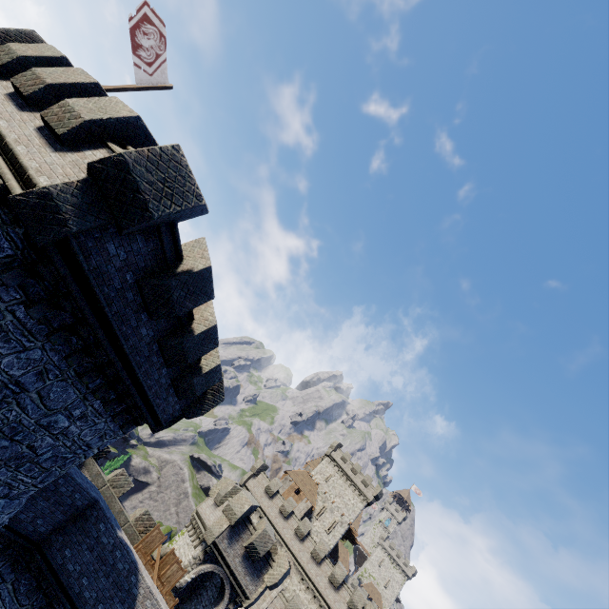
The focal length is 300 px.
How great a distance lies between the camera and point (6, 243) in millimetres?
5660

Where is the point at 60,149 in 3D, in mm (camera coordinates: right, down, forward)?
(-5345, -3386, 6668)

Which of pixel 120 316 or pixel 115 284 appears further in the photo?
pixel 120 316

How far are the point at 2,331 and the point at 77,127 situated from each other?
15.6 ft

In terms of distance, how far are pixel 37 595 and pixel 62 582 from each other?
3.79 feet

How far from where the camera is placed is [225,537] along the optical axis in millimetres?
21266

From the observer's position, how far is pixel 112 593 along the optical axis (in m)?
14.8

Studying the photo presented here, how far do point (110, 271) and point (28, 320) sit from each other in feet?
6.86

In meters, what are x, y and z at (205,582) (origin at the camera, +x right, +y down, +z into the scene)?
(-7.67, 21.48, 23.50)

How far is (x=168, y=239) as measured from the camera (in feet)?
24.3

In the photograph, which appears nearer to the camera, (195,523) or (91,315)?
(91,315)

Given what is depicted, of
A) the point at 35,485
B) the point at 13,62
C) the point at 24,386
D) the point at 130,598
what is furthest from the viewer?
the point at 130,598

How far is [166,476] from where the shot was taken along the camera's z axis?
244 ft

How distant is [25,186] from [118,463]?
238 feet

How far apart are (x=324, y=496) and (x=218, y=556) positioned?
36.1m

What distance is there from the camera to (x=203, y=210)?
7.38m

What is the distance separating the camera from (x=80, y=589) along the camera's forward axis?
47.1 ft

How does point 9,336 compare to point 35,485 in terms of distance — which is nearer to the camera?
point 9,336

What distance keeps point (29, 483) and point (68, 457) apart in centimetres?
122

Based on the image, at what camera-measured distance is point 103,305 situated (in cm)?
722

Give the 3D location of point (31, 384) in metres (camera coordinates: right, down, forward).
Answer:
(-7.05, 2.08, 7.88)

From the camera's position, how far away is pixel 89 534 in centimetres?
1502

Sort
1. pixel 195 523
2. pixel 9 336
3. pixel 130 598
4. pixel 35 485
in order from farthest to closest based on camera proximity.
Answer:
pixel 195 523 > pixel 130 598 > pixel 35 485 > pixel 9 336
